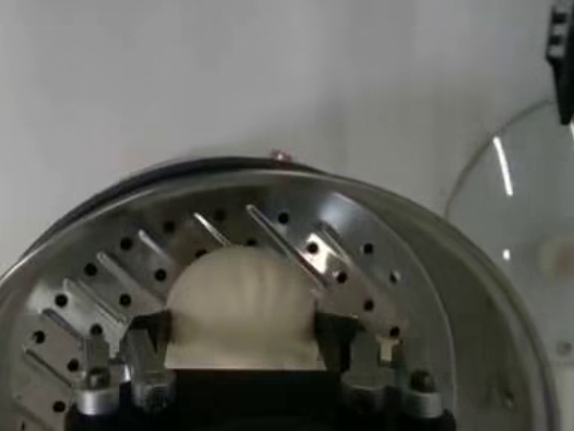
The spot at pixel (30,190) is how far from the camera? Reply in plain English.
The estimated depth of the spot at pixel (30,190) from the camera is 359 mm.

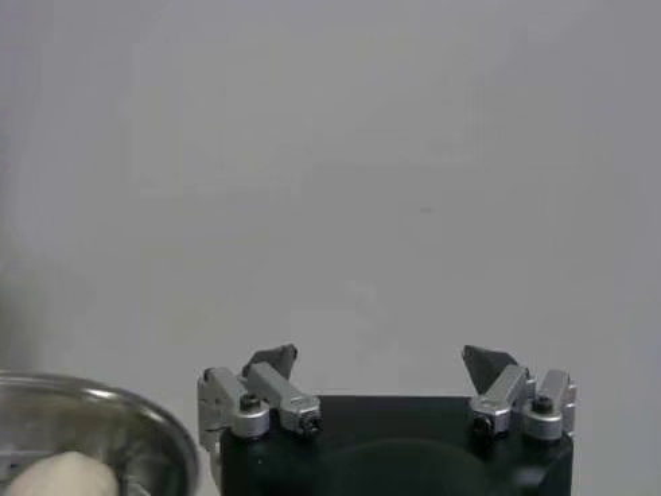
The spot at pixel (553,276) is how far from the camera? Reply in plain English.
The estimated depth of the spot at pixel (553,276) from the camera is 413 mm.

